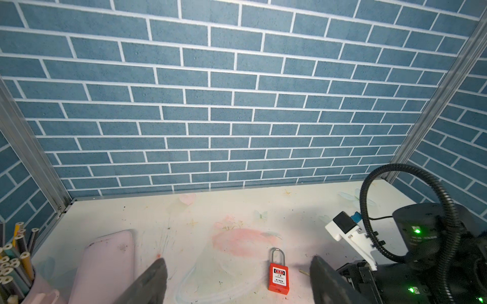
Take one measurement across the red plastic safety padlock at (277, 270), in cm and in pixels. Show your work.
True span ≈ 4.0 cm
Endpoints: (269, 270), (288, 272)
Span in pixels = √((288 - 269)² + (272 - 270)²) = 19 px
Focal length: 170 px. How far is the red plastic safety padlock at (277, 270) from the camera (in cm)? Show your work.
Depth = focal length · true span / span in pixels = 170 · 4.0 / 19 = 35.8 cm
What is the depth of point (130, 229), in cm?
44.1
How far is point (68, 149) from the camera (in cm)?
45.8
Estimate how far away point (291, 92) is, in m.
0.485
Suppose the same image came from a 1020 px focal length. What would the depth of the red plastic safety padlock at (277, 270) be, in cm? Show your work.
Depth = focal length · true span / span in pixels = 1020 · 4.0 / 19 = 214.7 cm
